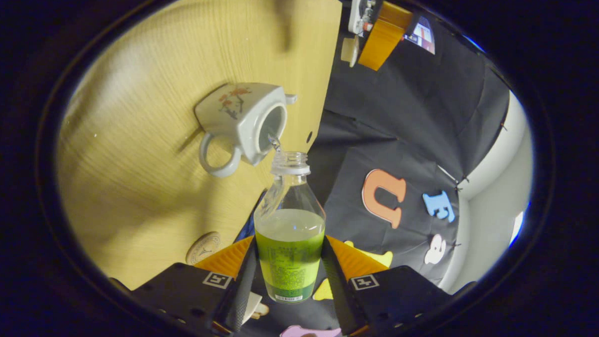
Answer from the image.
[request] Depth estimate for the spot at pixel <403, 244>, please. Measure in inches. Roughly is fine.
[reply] around 25 in
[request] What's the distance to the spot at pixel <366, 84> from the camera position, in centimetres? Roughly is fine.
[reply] around 71 cm
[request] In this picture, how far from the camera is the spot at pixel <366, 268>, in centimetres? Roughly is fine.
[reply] around 8 cm
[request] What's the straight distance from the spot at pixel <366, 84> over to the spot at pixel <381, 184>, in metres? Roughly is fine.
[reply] around 0.63 m
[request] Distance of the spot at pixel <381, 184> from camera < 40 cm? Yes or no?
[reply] no
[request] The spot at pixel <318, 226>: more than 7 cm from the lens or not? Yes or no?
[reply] yes
